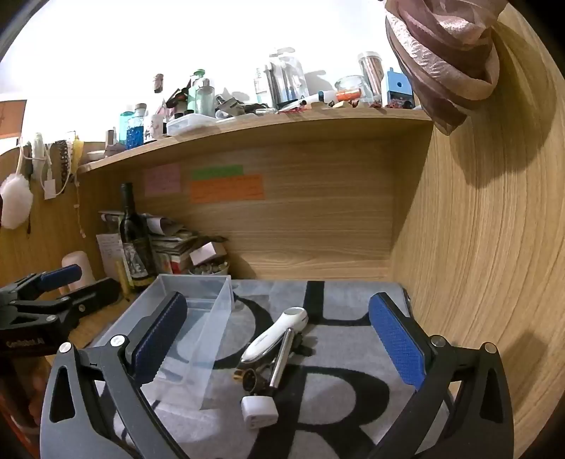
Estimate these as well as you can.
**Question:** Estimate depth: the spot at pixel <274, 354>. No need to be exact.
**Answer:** 0.29 m

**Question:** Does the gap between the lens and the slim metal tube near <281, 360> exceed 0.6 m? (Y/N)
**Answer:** N

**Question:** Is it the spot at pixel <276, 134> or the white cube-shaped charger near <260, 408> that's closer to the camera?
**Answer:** the white cube-shaped charger near <260, 408>

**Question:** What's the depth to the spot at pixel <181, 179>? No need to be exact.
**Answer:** 0.56 m

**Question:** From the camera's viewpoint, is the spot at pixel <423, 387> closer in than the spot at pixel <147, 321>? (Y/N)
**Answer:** Y

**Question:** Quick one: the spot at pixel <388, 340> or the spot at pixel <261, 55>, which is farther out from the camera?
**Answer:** the spot at pixel <261, 55>

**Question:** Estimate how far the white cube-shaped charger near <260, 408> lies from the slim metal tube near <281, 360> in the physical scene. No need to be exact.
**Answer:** 0.09 m

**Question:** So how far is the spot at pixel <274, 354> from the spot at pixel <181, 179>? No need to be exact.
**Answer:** 0.50 m

